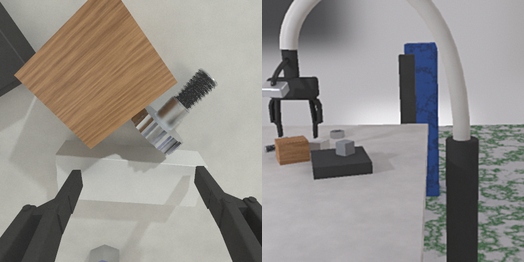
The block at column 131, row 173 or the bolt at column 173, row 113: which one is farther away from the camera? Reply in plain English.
The block, it's more distant.
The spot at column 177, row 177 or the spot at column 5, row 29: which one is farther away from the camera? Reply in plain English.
The spot at column 177, row 177, it's more distant.
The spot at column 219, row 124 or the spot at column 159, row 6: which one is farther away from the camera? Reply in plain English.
The spot at column 219, row 124, it's more distant.
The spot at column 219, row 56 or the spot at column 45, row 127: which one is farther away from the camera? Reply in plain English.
The spot at column 45, row 127, it's more distant.
